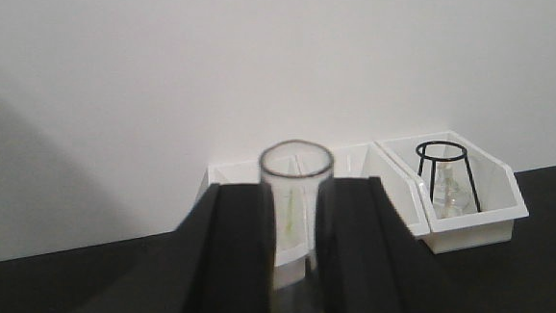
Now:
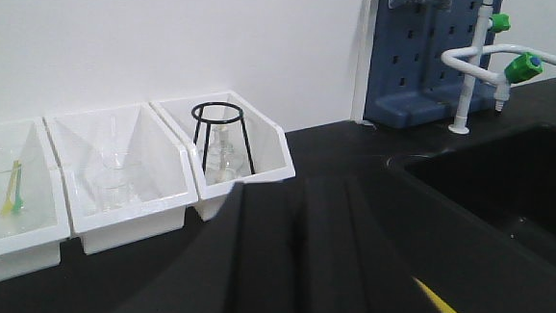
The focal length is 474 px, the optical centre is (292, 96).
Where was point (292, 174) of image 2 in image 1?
[525, 214]
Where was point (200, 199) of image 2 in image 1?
[432, 232]
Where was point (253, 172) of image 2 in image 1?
[479, 210]
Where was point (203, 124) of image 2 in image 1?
[428, 162]
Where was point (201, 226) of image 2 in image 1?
[433, 259]
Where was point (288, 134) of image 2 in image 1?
[513, 174]
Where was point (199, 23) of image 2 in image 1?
[418, 68]
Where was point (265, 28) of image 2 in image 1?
[483, 68]
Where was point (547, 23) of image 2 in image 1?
out of view
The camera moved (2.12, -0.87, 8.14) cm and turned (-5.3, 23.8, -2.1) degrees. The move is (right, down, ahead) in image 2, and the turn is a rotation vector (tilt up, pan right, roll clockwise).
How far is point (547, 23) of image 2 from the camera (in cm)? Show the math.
Same point in image 1: out of view, so can't triangulate
Depth ≈ 139.9 cm
